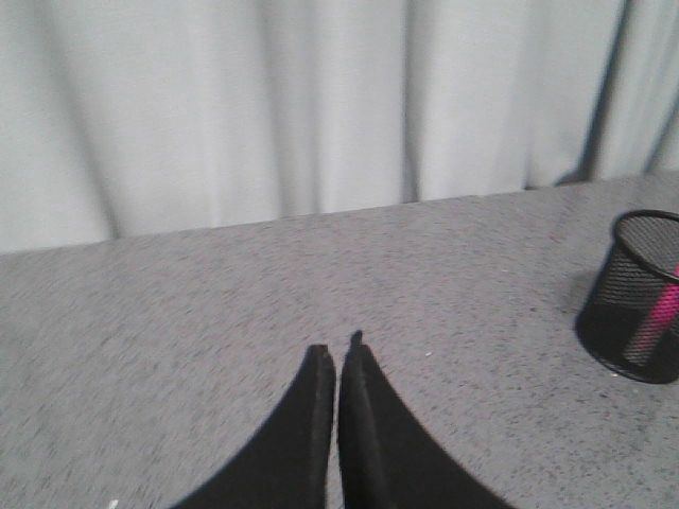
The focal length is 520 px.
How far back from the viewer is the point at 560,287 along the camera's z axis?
18.15 inches

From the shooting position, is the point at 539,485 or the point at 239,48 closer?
the point at 539,485

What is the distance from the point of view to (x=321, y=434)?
0.077 metres

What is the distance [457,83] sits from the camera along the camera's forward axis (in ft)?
1.627

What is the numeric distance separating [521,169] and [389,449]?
0.562 m

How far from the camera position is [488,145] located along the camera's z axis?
0.542m

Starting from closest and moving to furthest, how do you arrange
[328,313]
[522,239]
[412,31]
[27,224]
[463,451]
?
[463,451] < [328,313] < [27,224] < [412,31] < [522,239]

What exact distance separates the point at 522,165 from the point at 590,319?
0.228 meters

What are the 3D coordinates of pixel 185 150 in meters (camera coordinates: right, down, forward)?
(-0.139, -0.075, 0.470)

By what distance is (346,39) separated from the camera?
0.448 metres

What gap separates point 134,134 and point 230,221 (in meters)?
0.114

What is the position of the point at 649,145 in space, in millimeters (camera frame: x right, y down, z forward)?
(387, -110, 660)

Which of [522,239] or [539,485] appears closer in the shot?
[539,485]

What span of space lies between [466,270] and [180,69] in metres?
0.300

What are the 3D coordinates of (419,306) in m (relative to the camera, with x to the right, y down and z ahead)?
(0.066, 0.061, 0.432)

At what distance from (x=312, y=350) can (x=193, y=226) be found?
1.406 ft

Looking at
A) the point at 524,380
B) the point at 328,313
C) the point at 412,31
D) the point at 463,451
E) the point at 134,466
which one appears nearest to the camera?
the point at 134,466

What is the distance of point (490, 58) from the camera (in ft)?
1.580

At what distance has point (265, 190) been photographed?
0.494 m

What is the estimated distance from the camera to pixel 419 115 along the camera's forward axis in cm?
52.3

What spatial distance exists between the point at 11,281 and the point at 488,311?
389 mm

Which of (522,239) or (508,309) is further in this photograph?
(522,239)

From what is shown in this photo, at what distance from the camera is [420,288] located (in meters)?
0.450
